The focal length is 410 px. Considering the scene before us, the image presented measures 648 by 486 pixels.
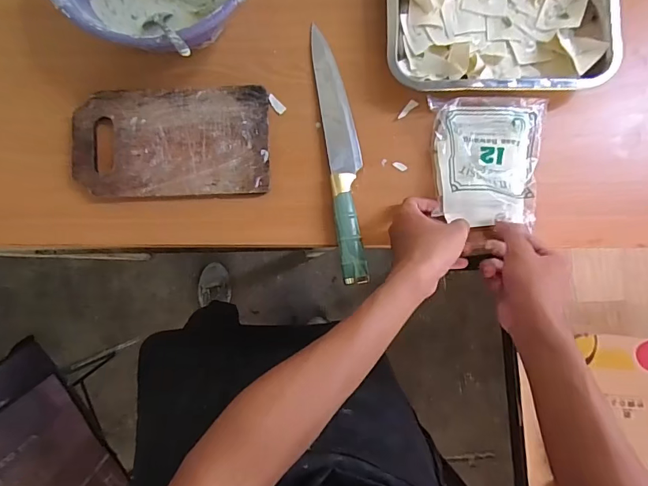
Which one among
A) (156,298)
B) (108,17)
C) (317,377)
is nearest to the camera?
(317,377)

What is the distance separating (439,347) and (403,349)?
0.411 ft

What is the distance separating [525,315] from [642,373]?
13.81 inches

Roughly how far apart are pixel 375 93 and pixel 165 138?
263mm

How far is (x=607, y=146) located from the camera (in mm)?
522

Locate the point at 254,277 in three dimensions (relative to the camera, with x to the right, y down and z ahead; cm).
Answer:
(-23.7, 11.7, 134.4)

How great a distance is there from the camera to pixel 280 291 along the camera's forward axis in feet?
4.427

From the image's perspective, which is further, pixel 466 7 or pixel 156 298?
pixel 156 298

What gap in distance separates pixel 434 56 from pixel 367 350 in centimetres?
36.1

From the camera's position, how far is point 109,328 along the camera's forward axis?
1354 mm

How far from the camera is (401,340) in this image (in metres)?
1.437

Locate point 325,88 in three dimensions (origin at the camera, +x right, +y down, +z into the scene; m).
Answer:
(0.000, -0.191, 0.505)

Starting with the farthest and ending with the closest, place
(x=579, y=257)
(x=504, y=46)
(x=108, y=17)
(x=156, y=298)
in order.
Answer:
(x=156, y=298) > (x=579, y=257) > (x=504, y=46) > (x=108, y=17)

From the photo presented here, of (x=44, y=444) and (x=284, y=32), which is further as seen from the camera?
(x=44, y=444)

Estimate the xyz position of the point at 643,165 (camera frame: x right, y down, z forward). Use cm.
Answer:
(37.4, -9.1, 52.3)

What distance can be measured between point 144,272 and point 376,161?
114.1 centimetres

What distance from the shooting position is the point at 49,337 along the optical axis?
1315 mm

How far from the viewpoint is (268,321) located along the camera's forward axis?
134.4 cm

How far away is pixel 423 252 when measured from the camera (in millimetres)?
390

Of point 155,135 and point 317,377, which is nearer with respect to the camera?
point 317,377

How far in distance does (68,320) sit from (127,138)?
3.792ft

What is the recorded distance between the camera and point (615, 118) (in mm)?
523

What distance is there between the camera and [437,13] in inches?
20.16
